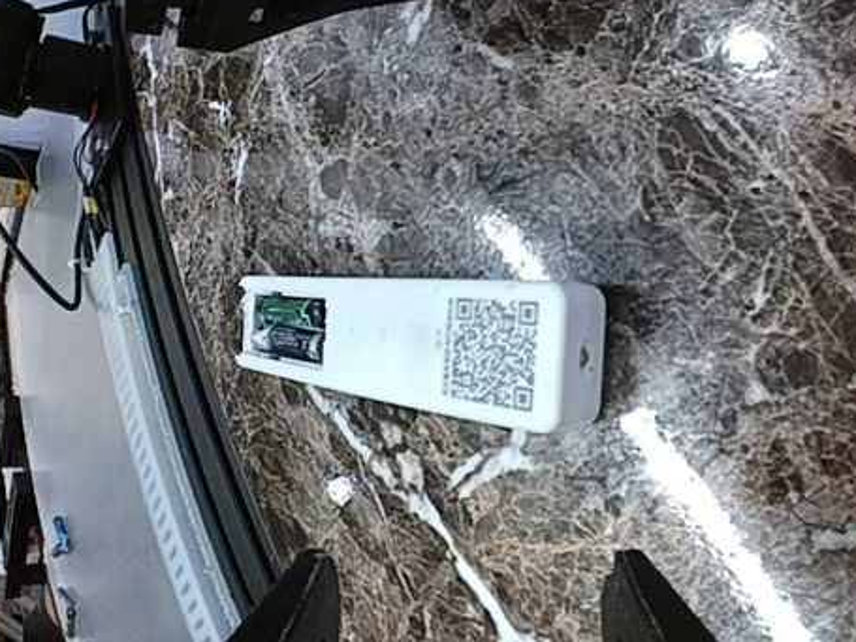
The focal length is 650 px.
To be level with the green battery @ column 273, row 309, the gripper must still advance 13 cm.
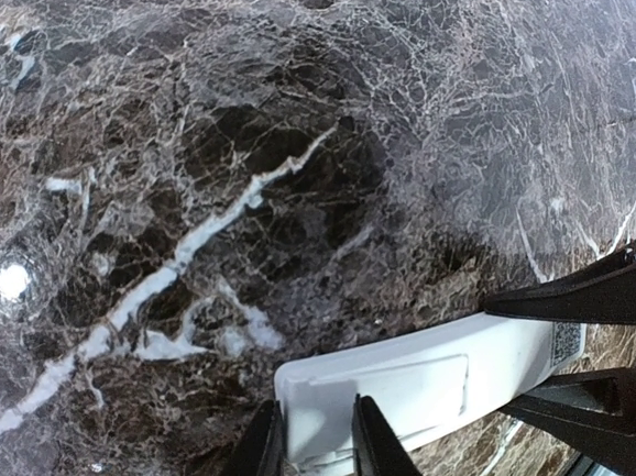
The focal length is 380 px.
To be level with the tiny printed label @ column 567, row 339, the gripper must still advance 4 cm.
